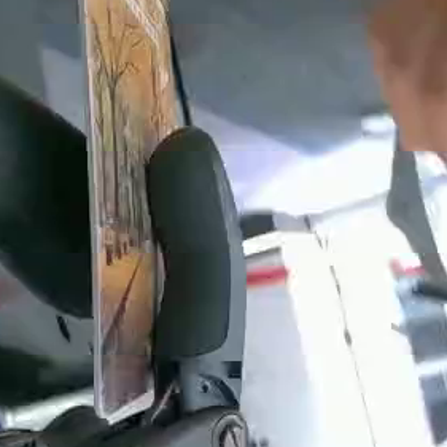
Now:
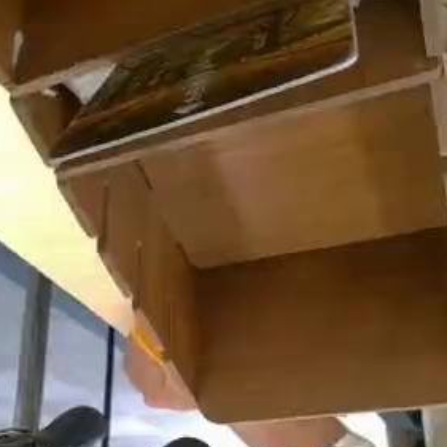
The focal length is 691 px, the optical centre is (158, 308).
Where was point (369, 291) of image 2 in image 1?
out of view
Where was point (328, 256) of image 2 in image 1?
out of view
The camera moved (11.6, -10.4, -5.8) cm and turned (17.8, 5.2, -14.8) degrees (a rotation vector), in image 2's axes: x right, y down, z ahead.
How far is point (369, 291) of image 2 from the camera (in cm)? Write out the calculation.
In image 1: out of view, so can't triangulate
Depth ≈ 24.1 cm
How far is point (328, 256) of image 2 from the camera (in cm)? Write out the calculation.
In image 1: out of view, so can't triangulate
Depth ≈ 25.2 cm
